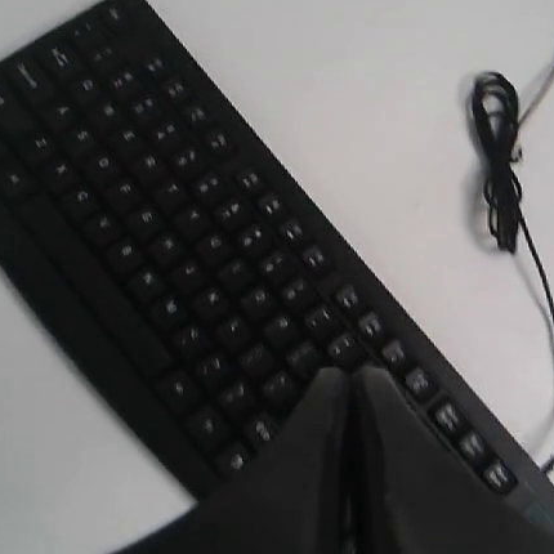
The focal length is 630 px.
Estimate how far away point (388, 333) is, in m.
0.34
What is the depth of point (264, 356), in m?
0.33
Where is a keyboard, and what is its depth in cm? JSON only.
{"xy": [193, 282], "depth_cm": 33.2}
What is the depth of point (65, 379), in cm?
33.3
